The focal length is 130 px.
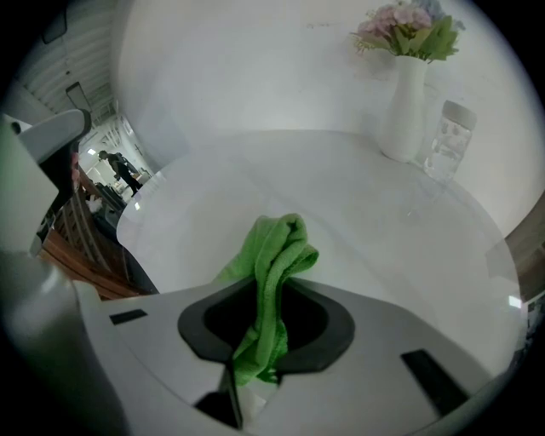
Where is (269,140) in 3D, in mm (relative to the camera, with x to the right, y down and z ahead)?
(-5, -228, 364)

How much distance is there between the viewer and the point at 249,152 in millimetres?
334

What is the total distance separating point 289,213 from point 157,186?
0.502 metres

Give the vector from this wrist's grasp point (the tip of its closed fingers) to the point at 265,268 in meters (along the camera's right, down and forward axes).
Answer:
(0.002, -0.011, -0.012)

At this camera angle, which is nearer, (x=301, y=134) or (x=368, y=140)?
(x=368, y=140)

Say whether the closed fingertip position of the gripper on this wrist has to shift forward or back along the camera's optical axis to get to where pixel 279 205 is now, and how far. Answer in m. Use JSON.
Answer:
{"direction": "forward", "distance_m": 0.072}

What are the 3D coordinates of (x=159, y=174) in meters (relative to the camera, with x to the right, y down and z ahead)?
(-0.521, -0.189, 0.474)

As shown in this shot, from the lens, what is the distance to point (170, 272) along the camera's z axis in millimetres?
144

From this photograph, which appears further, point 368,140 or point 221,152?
point 221,152

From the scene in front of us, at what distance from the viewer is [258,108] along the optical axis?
39.8cm

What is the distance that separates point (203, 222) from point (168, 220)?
10.7 cm

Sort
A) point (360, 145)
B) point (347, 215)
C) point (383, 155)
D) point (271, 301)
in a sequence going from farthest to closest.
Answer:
1. point (360, 145)
2. point (383, 155)
3. point (347, 215)
4. point (271, 301)

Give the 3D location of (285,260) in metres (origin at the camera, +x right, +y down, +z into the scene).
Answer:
(0.011, 0.036, 0.096)

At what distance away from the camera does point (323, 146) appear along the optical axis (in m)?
0.274

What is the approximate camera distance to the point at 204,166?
1.157 feet

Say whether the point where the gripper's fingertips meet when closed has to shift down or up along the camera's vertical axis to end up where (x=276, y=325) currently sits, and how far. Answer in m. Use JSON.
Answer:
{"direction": "down", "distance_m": 0.037}

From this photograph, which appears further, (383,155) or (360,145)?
(360,145)

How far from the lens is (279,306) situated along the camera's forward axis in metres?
0.088

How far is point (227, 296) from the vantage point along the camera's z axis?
6.7cm

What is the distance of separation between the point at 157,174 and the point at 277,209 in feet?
2.162

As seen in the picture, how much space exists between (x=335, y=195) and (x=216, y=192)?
0.684 feet

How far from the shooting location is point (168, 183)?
358mm

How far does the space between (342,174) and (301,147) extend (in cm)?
14.1

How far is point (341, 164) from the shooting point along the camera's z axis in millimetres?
212

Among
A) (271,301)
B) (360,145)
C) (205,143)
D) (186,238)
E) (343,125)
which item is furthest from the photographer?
(205,143)

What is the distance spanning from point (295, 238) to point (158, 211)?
336mm

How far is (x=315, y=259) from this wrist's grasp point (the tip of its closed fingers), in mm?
49
